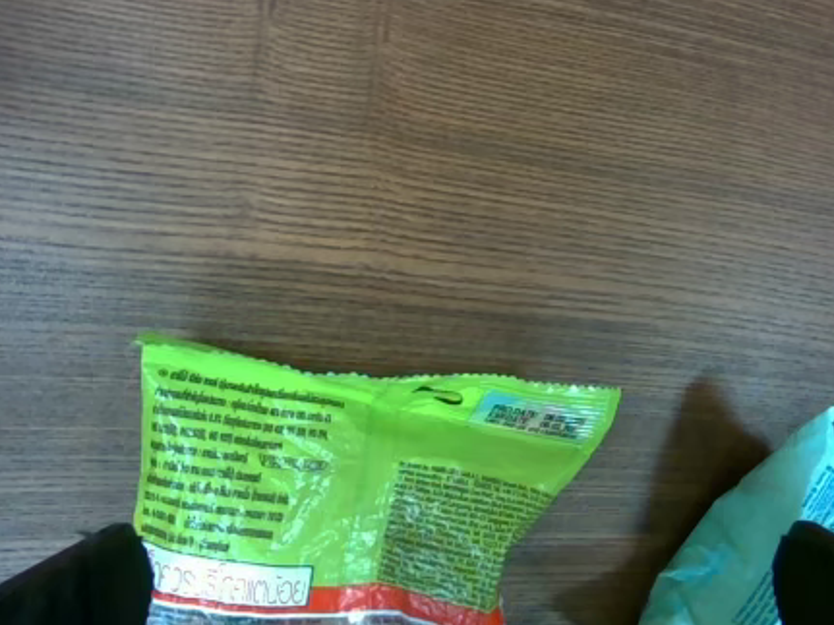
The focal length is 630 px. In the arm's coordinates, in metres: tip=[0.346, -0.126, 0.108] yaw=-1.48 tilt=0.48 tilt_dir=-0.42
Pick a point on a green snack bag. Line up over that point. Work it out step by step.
Green snack bag: at (345, 490)
Going straight down, the gripper lands at: (385, 439)
Gap right in the picture ≈ -0.011 m
Gap up in the picture ≈ -0.014 m
Picture right, in the arm's axes = (cos(yaw), sin(yaw)) = (cos(-1.48), sin(-1.48)) = (0.091, -0.996)
Picture up, in the arm's axes = (-sin(yaw), cos(yaw)) = (0.996, 0.091)
Move = gap right * picture right + gap up * picture up = -0.011 * (0.091, -0.996) + (-0.014) * (0.996, 0.091) = (-0.015, 0.010) m
New position = tip + move = (0.346, -0.126) + (-0.015, 0.010) = (0.331, -0.116) m
Distance to move = sqrt((-0.015)^2 + 0.010^2) = 0.018 m
Already lined up (within 0.02 m)? 0.018 < 0.02, so yes
